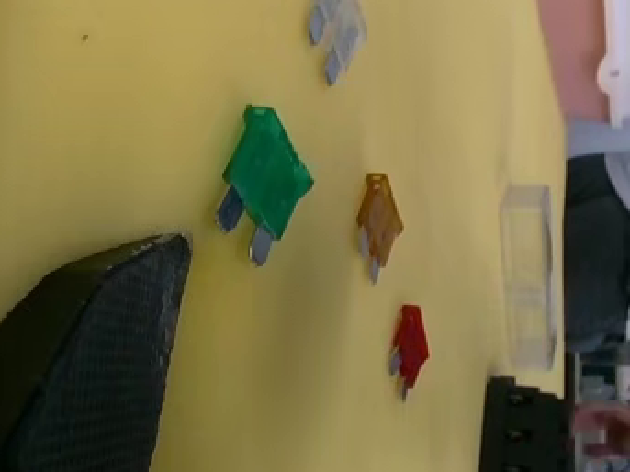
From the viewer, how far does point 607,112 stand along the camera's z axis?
2.606 ft

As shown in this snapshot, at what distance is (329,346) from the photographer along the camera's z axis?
0.144 metres

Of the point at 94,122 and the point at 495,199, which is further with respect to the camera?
the point at 495,199

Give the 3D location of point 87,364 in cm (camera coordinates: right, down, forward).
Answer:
(-2.1, 1.2, 7.0)

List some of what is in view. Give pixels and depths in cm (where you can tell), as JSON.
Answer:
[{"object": "grey fuse", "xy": [337, 17], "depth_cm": 14.3}, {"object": "clear cover", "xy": [524, 272]}, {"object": "red fuse", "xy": [410, 342], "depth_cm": 18.7}, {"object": "amber fuse", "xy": [377, 217], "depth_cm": 16.2}, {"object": "green fuse", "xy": [267, 171], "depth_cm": 11.3}]

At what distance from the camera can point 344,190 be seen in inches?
5.98

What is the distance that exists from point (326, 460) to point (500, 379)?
177 millimetres

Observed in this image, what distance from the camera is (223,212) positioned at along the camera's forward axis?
10.6 cm

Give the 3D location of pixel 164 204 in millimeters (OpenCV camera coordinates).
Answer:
(-20, -4, 95)

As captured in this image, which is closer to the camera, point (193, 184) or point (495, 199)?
point (193, 184)

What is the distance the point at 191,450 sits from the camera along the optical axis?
97mm

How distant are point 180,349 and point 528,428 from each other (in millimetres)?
221

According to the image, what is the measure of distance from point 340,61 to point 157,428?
0.086m

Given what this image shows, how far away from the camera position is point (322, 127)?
141 mm

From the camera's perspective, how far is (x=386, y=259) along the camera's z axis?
0.170 meters

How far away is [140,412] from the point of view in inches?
3.18

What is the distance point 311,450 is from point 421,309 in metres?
0.081
